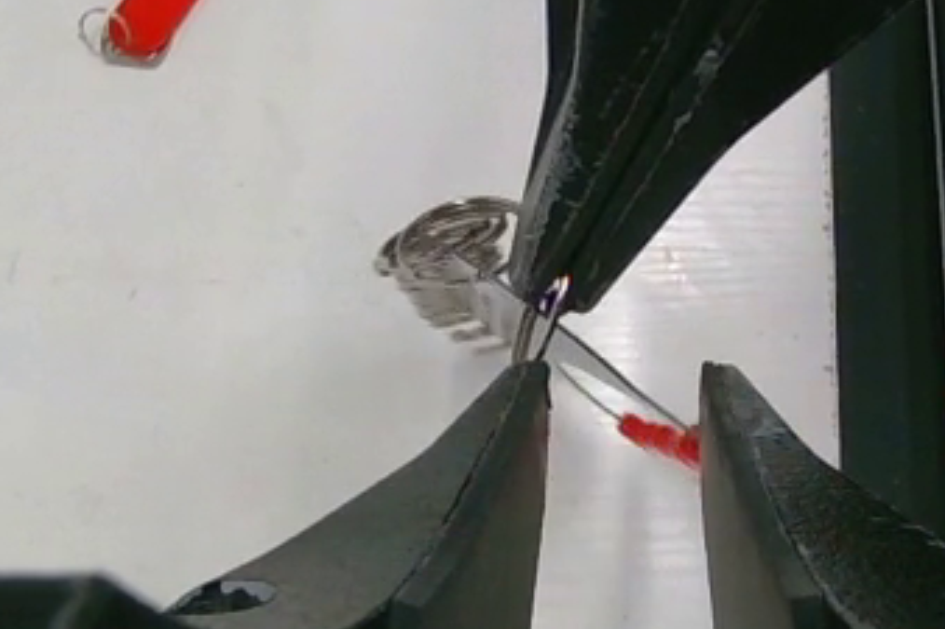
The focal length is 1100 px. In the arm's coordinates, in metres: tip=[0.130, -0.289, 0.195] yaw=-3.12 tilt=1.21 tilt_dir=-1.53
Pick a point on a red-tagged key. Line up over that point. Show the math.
Red-tagged key: pixel (149, 15)
Going straight down, the gripper lands at: (663, 520)
Error right in the picture ≈ -0.173 m
Error up in the picture ≈ 0.169 m
Picture right, in the arm's axes = (cos(yaw), sin(yaw)) = (cos(-3.12), sin(-3.12)) = (-1.000, -0.022)
Picture up, in the arm's axes = (-sin(yaw), cos(yaw)) = (0.022, -1.000)
Move = error right × picture right + error up × picture up = -0.173 × (-1.000, -0.022) + 0.169 × (0.022, -1.000) = (0.177, -0.165) m
New position = tip + move = (0.130, -0.289) + (0.177, -0.165) = (0.307, -0.454) m
Distance to move = √(0.177² + (-0.165)²) = 0.242 m
Lined up before moving (within 0.02 m)? 0.242 ≥ 0.02, so no
